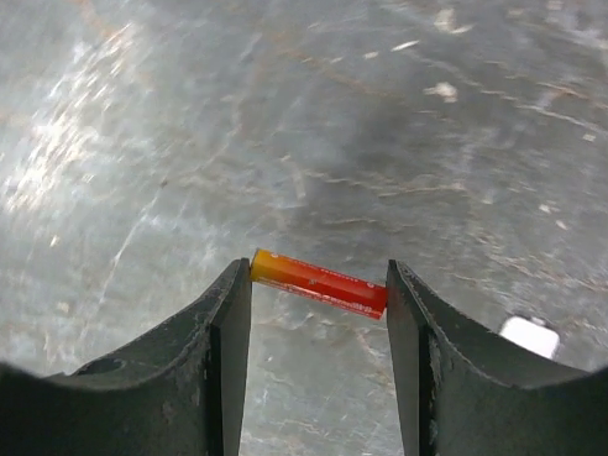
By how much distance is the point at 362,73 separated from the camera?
17.4 cm

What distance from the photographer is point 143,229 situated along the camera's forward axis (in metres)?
0.18

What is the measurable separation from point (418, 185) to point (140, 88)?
10.8cm

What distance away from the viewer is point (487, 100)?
17.9 centimetres

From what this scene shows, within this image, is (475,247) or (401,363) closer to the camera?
(401,363)

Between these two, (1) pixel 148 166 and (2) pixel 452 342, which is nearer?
(2) pixel 452 342

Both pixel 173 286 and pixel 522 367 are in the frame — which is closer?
pixel 522 367

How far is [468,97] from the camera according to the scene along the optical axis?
0.18 metres

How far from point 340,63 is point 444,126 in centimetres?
4.6

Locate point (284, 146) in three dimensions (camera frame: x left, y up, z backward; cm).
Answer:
(0.7, 3.0, -17.9)

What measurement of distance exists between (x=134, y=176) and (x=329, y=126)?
7.3cm

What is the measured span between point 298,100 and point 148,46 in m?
0.06

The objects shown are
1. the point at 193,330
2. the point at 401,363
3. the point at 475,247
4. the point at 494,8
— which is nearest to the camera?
the point at 193,330

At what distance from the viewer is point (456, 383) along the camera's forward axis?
7.1 cm

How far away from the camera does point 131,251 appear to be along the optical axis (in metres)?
0.18

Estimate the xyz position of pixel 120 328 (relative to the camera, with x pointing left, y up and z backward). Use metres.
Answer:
(0.071, -0.039, -0.193)

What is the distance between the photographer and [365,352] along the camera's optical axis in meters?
0.20

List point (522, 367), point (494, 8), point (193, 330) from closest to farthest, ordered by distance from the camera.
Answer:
1. point (522, 367)
2. point (193, 330)
3. point (494, 8)

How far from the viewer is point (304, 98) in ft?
0.57

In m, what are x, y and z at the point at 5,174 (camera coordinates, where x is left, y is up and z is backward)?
(0.106, 0.019, -0.174)

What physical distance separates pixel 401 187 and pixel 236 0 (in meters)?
0.09

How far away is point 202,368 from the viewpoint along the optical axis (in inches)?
3.29

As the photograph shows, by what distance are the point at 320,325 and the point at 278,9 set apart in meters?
0.12
